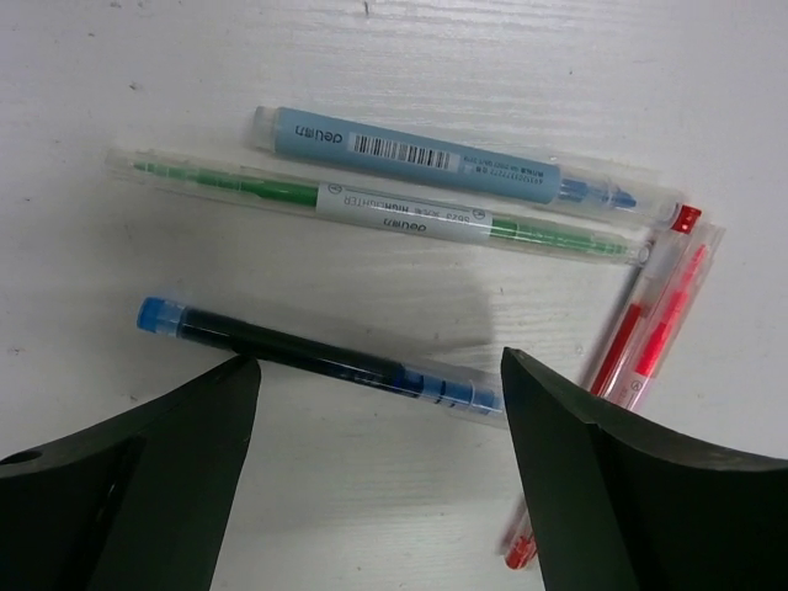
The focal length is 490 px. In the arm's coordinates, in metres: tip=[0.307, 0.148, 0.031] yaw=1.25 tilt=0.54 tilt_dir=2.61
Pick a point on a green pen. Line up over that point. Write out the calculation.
Green pen: pixel (241, 185)
Spot straight below the gripper: (377, 354)
Gap right in the picture ≈ -0.035 m
Gap up in the picture ≈ 0.054 m
Picture right, in the arm's axes = (cos(yaw), sin(yaw)) = (cos(1.25), sin(1.25)) = (0.315, 0.949)
Picture up, in the arm's axes = (-sin(yaw), cos(yaw)) = (-0.949, 0.315)
Move = gap right · picture right + gap up · picture up = -0.035 · (0.315, 0.949) + 0.054 · (-0.949, 0.315) = (-0.062, -0.016) m
New position = tip + move = (0.307, 0.148) + (-0.062, -0.016) = (0.245, 0.132) m
Length of the move = √((-0.062)² + (-0.016)²) = 0.064 m
Lined up already (within 0.02 m)? 0.064 ≥ 0.02, so no
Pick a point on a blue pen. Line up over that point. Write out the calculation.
Blue pen: pixel (288, 132)
Spot straight below the gripper: (377, 354)
Gap right in the picture ≈ -0.021 m
Gap up in the picture ≈ 0.067 m
Picture right, in the arm's axes = (cos(yaw), sin(yaw)) = (cos(1.25), sin(1.25)) = (0.315, 0.949)
Picture up, in the arm's axes = (-sin(yaw), cos(yaw)) = (-0.949, 0.315)
Move = gap right · picture right + gap up · picture up = -0.021 · (0.315, 0.949) + 0.067 · (-0.949, 0.315) = (-0.070, 0.001) m
New position = tip + move = (0.307, 0.148) + (-0.070, 0.001) = (0.237, 0.149) m
Length of the move = √((-0.070)² + 0.001²) = 0.070 m
Lined up already (within 0.02 m)? 0.070 ≥ 0.02, so no
